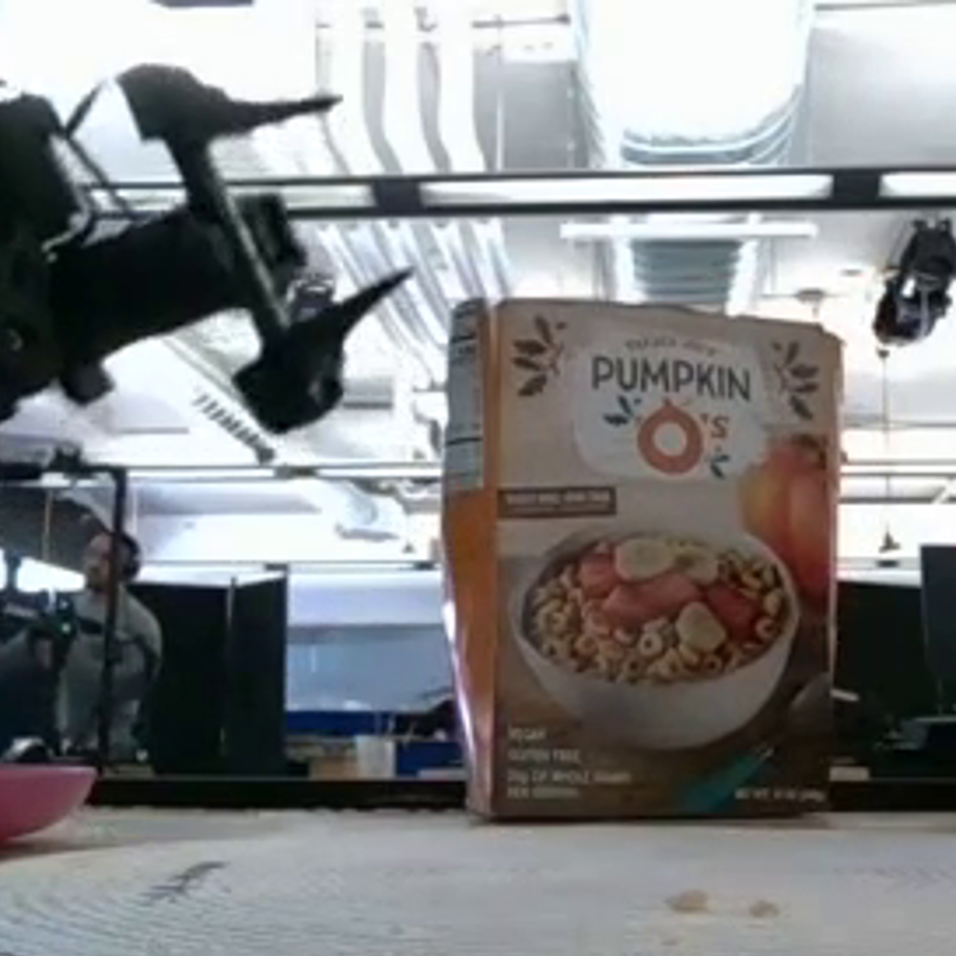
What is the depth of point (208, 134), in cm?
54.7
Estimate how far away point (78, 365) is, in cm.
63.6
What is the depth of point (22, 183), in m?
0.57
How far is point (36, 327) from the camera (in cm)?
56.2
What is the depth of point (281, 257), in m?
0.66
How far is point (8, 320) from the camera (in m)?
0.55
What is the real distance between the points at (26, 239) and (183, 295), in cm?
7.5
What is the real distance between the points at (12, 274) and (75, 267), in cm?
4.1
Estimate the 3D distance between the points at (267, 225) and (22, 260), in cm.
13.8
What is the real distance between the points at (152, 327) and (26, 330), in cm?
6.1
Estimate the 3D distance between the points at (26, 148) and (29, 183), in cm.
1.7
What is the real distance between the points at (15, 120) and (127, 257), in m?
0.08
